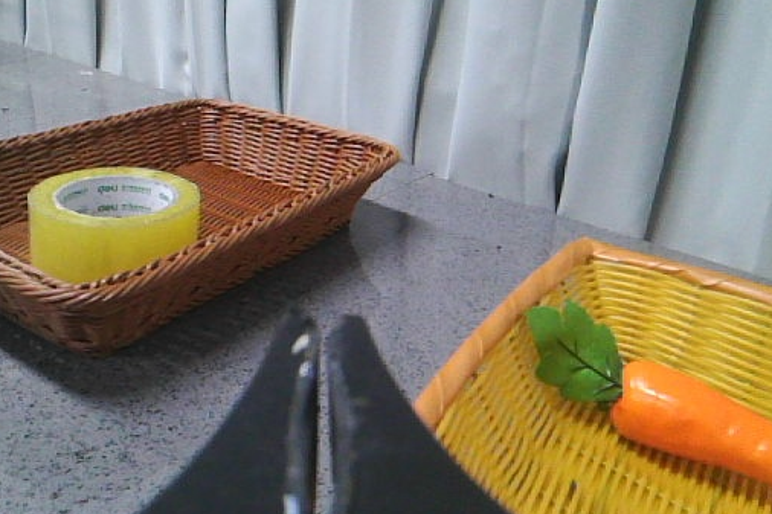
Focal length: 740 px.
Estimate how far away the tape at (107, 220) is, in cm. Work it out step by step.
True size ≈ 10.6 cm
Edge pixels: (29, 233), (199, 209)
Size in the image = √((199 − 29)² + (233 − 209)²) = 172 px
Distance = focal length × true size / size in the image = 740 × 10.6 / 172 = 45.6 cm
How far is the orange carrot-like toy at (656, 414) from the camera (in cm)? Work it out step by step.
True size ≈ 4.0 cm
Edge pixels: (641, 442), (682, 372)
Size in the image = √((682 − 641)² + (442 − 372)²) = 81 px
Distance = focal length × true size / size in the image = 740 × 4.0 / 81 = 36.5 cm
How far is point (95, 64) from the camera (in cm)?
110.7
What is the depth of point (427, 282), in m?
0.548
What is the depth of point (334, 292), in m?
0.524
